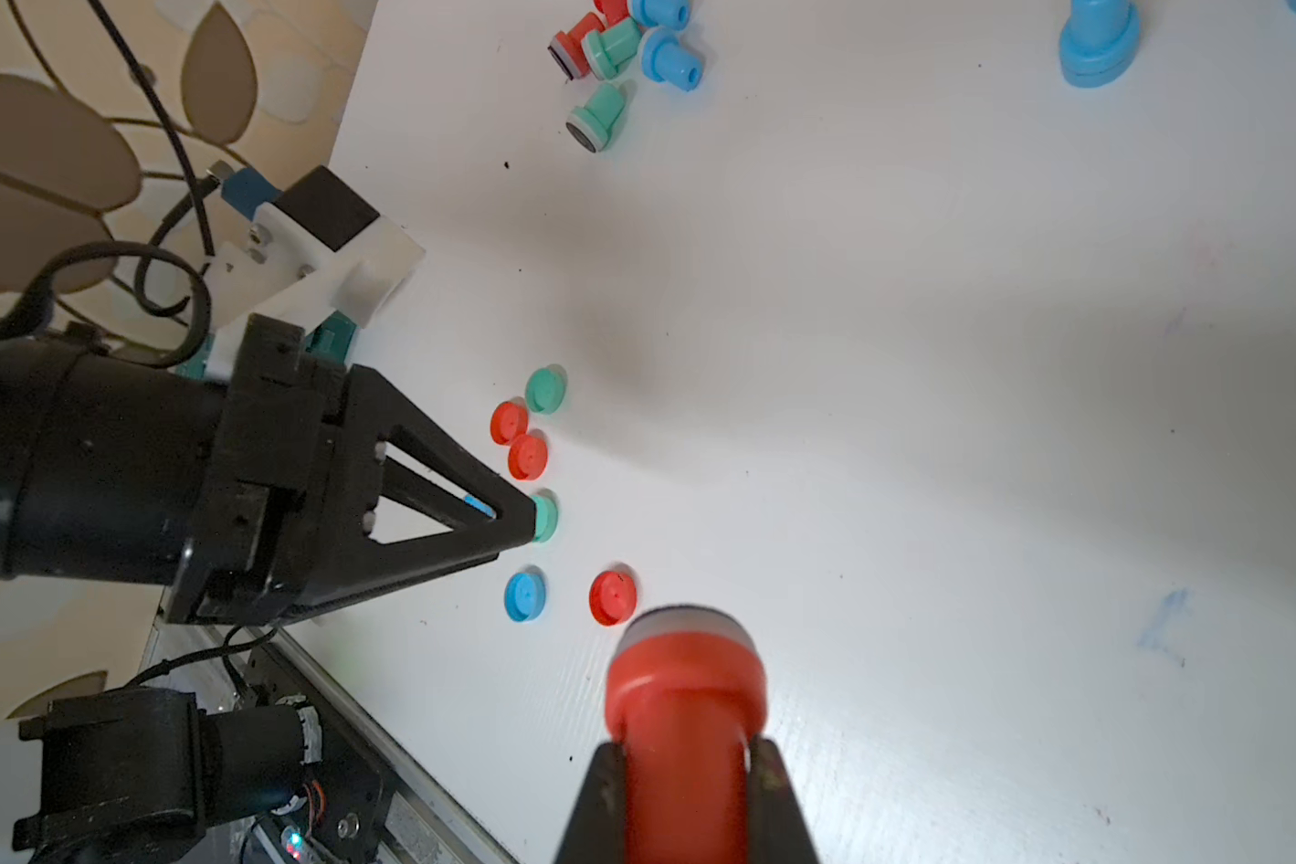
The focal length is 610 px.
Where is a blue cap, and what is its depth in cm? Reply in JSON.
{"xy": [668, 63], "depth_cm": 35.1}
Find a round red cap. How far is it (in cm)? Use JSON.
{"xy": [510, 420], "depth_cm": 38.9}
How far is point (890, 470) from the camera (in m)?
0.26
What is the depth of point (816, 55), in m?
0.32
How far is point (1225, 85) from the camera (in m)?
0.22
